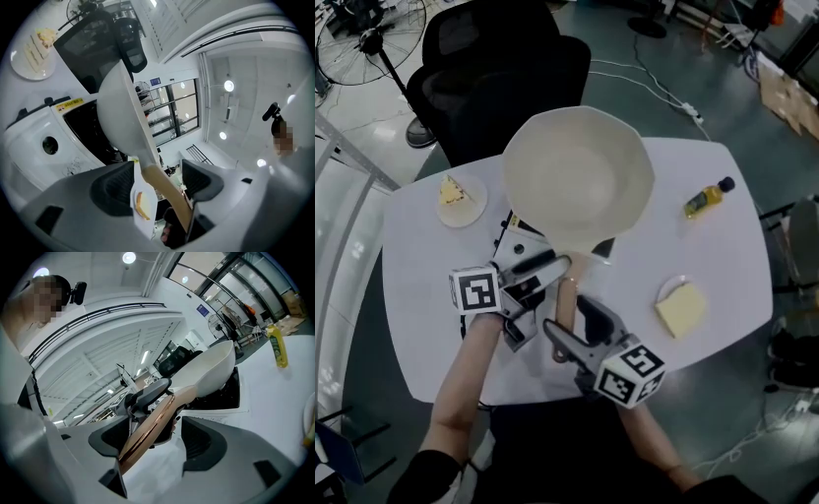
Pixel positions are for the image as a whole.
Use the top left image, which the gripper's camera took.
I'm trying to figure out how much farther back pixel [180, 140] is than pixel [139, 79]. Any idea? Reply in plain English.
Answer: Close to 7.3 feet.
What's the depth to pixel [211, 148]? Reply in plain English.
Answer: 16.0 feet.
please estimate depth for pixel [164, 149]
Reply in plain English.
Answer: The depth is 16.1 feet.
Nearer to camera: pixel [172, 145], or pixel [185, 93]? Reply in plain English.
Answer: Pixel [185, 93] is nearer the lens.
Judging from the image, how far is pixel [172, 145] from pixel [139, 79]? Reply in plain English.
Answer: Somewhere around 14.3 feet.
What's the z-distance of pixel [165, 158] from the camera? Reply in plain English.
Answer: Estimated at 17.3 feet.
